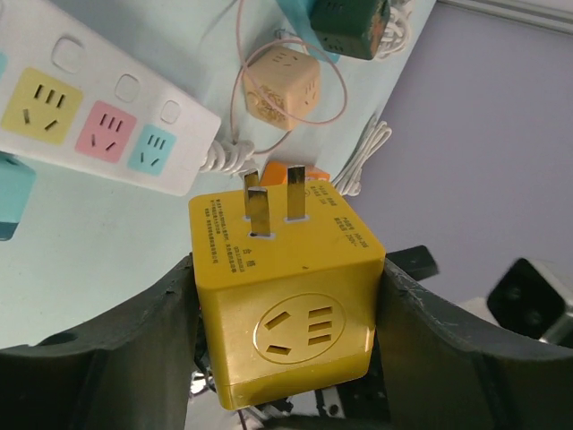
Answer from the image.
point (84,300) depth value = 33.6 cm
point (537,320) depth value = 20.4 cm
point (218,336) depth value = 11.5 cm
